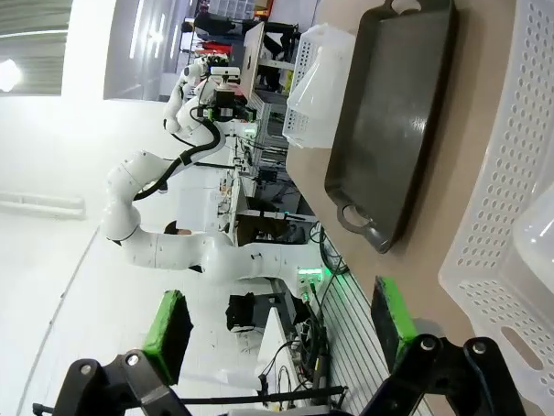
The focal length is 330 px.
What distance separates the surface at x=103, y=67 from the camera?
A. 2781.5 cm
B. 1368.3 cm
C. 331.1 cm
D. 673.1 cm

C

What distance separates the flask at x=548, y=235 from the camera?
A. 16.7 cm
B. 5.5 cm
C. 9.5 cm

A

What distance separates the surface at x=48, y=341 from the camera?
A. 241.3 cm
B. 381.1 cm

A

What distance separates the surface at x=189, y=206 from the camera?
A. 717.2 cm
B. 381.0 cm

B

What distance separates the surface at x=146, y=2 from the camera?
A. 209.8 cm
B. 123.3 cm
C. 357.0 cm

C

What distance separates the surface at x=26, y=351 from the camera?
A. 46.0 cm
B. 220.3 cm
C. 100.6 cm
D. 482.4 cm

B

